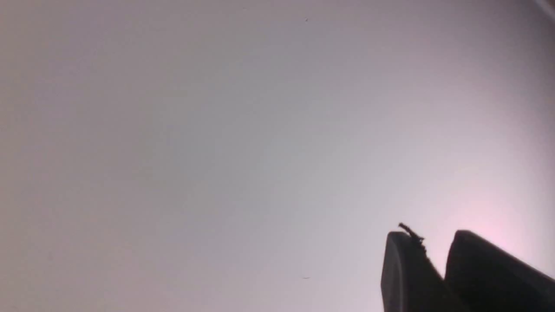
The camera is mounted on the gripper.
Relative to the camera, the spot at <400, 73> sits at a depth of 40.7 inches.
distance from the spot at <31, 113> to the spot at <155, 34> is roughly 10.0 inches
From where the picture was taken, the spot at <155, 34> is about 29.1 inches away.
Along the camera's viewing axis, the spot at <460, 193> is 41.5 inches out.
The spot at <400, 73> and the spot at <112, 283> are 32.6 inches apart.
The distance between the lens and the spot at <31, 113> is 25.0 inches.
The 3D distance between the spot at <230, 12> and the spot at <460, 193> comes to 29.4 inches.
